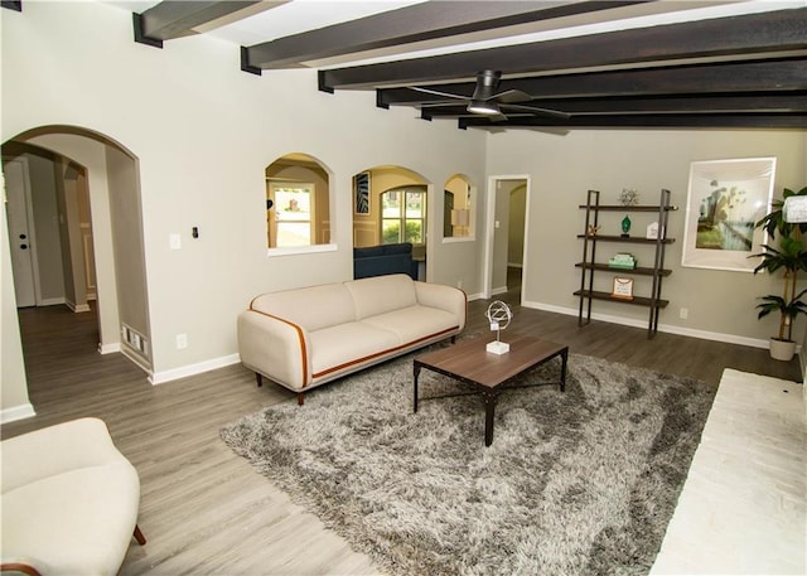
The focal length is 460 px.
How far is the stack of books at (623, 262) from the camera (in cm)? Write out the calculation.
Edge pixels: (608, 260), (636, 262)
Physical span ≈ 37.1 cm
Span in pixels = sqrt((636 - 608)^2 + (262 - 260)^2) = 28 px
Distance from the camera = focal length * physical span / span in pixels = 460 * 37.1 / 28 = 609.5 cm
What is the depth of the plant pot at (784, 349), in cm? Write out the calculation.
Edge pixels: (769, 349), (795, 349)
Physical span ≈ 28.3 cm
Span in pixels = 795 - 769 = 26 px
Distance from the camera = focal length * physical span / span in pixels = 460 * 28.3 / 26 = 500.7 cm
